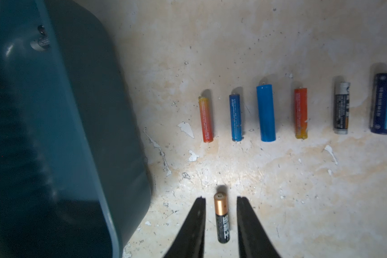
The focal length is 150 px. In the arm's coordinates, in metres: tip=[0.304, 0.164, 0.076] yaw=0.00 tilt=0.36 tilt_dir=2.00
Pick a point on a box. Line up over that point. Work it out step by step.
Box: at (63, 128)
Spot straight below the gripper: (225, 163)
Gap right in the image ≈ -0.191 m
Gap up in the image ≈ 0.029 m
Image right, in the arm's axes = (cos(yaw), sin(yaw)) = (cos(0.00), sin(0.00)) = (1.000, 0.000)
Image up, in the arm's axes = (-sin(yaw), cos(yaw)) = (0.000, 1.000)
Move = gap right × image right + gap up × image up = -0.191 × (1.000, 0.000) + 0.029 × (0.000, 1.000) = (-0.191, 0.029) m
New position = tip + move = (0.304, 0.164) + (-0.191, 0.029) = (0.113, 0.193) m
Length of the move = √((-0.191)² + 0.029²) = 0.193 m
Lined up to begin with (within 0.02 m)? 0.193 ≥ 0.02, so no
